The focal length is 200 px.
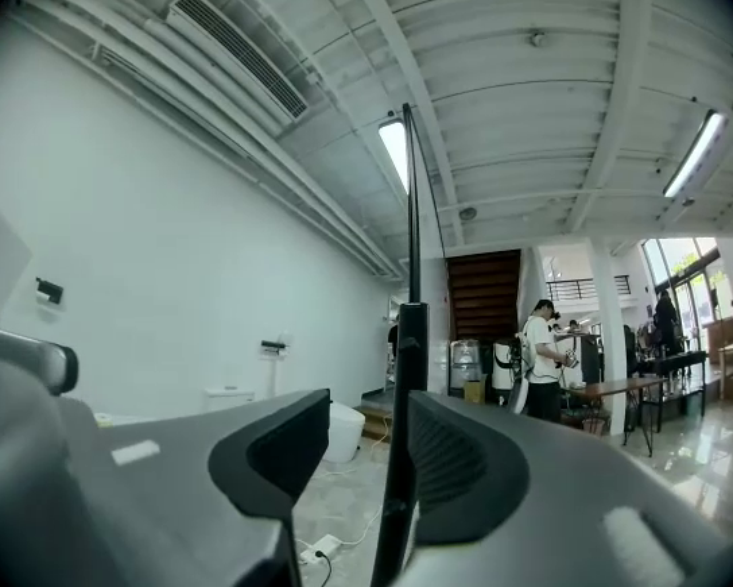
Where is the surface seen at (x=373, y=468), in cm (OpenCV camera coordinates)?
(6.4, 154.4, 145.4)

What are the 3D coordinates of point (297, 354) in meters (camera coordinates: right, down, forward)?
(-0.715, 0.625, 1.980)

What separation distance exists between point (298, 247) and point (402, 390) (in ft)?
7.13

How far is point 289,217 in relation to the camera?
2064 millimetres

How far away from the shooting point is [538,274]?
2295 mm

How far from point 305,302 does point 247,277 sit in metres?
0.71

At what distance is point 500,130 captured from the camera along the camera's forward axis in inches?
48.32

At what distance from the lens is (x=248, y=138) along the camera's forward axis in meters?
1.23

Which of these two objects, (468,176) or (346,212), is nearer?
(468,176)

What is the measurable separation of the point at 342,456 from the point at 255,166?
9.112ft

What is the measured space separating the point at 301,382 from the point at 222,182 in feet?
6.70

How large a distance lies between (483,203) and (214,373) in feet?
9.45

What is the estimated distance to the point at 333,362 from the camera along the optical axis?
2447 mm

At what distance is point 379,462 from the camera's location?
158.0 cm

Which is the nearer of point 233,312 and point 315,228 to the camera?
point 233,312

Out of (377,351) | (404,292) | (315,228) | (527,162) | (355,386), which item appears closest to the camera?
(527,162)

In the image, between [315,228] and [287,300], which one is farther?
[315,228]

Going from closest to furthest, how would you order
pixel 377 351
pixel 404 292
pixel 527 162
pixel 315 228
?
pixel 527 162 → pixel 315 228 → pixel 377 351 → pixel 404 292

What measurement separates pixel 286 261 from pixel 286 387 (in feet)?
4.18

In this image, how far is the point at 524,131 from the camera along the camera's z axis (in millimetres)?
1163

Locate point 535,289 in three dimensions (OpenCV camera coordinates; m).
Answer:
(2.426, -0.058, 2.407)

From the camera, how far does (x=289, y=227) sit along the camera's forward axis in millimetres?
2049

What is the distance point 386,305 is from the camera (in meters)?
3.94
